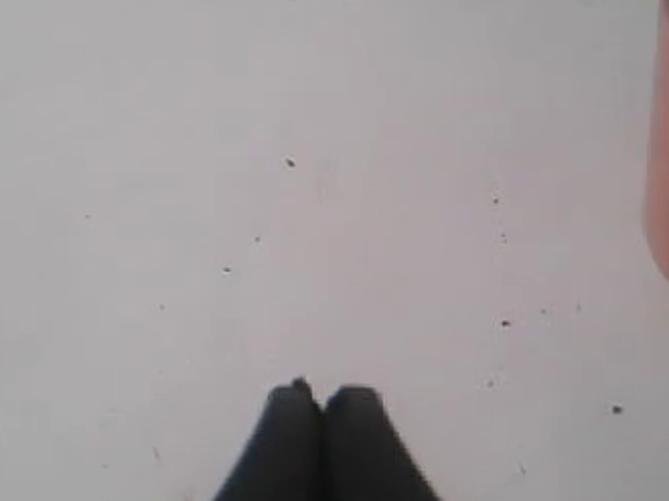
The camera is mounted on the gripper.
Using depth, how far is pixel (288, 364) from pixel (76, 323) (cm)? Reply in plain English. A straight line from pixel (288, 364) to pixel (76, 323) would be 7.4cm long.
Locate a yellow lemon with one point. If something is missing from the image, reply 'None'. None
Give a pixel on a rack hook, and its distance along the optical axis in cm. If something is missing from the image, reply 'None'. None
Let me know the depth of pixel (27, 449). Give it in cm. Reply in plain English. The image puts pixel (27, 449) at a depth of 28.1cm.
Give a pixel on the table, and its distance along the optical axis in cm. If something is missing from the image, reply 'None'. (67, 155), 37.8cm
